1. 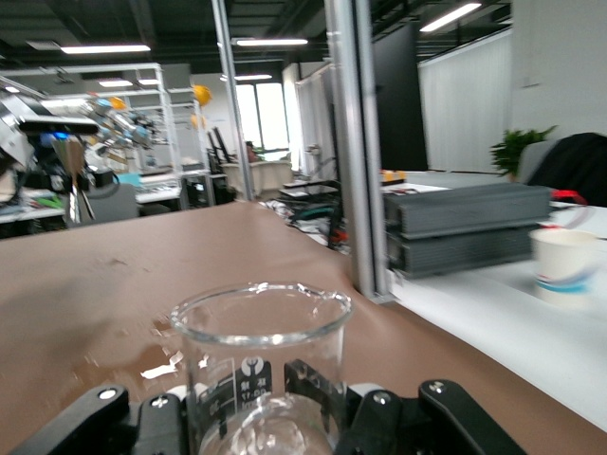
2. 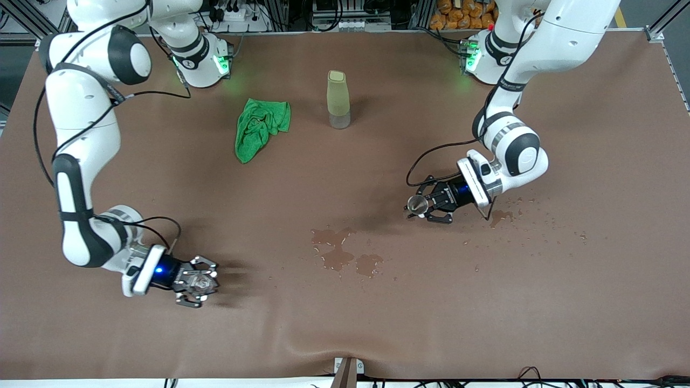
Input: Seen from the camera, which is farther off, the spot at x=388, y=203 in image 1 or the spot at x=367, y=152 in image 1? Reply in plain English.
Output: From the camera's viewpoint, the farther of the spot at x=388, y=203 in image 1 and the spot at x=367, y=152 in image 1 is the spot at x=388, y=203 in image 1.
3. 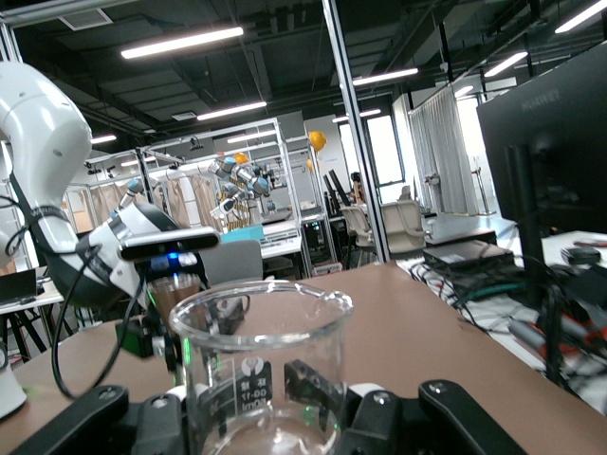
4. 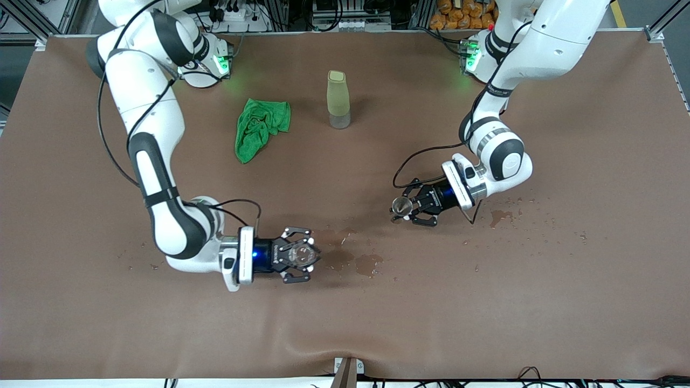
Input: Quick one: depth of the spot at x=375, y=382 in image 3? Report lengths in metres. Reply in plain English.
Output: The spot at x=375, y=382 in image 3 is at a depth of 0.582 metres.
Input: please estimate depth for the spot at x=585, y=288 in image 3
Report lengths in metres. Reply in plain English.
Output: From the lens, the spot at x=585, y=288 in image 3 is about 0.678 metres away.
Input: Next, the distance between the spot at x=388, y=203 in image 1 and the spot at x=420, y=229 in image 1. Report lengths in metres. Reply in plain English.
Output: In the real scene, the spot at x=388, y=203 in image 1 and the spot at x=420, y=229 in image 1 are separated by 0.090 metres, point to point.
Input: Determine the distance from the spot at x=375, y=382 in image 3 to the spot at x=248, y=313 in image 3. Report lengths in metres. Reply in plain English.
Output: A straight line from the spot at x=375, y=382 in image 3 to the spot at x=248, y=313 in image 3 would be 0.520 metres long.
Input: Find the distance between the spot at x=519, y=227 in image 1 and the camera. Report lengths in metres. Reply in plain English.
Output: The camera is separated from the spot at x=519, y=227 in image 1 by 0.598 metres.
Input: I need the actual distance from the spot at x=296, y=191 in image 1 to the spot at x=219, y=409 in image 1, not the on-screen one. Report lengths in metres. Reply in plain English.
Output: Measured in 3D, the distance from the spot at x=296, y=191 in image 1 to the spot at x=219, y=409 in image 1 is 1.370 metres.
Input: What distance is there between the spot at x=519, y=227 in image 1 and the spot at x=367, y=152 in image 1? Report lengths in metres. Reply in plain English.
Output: The actual distance between the spot at x=519, y=227 in image 1 and the spot at x=367, y=152 in image 1 is close to 0.318 metres.
